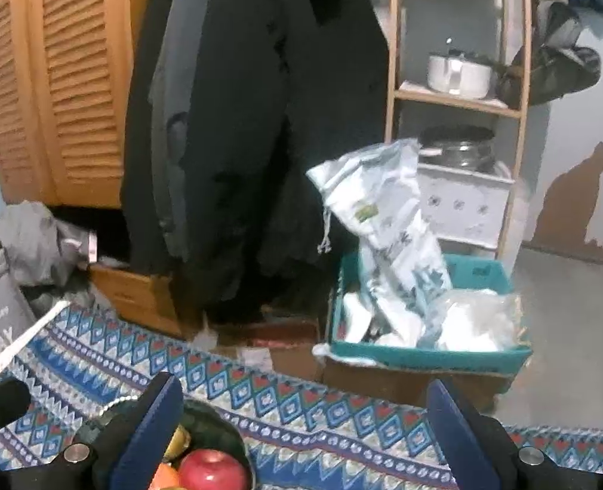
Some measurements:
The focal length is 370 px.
Query: The surface at (232,204) is how far from the camera? A rough figure will do.
Result: 25 in
Query: distance from camera to the surface at (566,323)? A rough figure will do.
Result: 42 in
Query: Which is nearer in depth, the surface at (595,331) or the surface at (198,284)?
Result: the surface at (198,284)
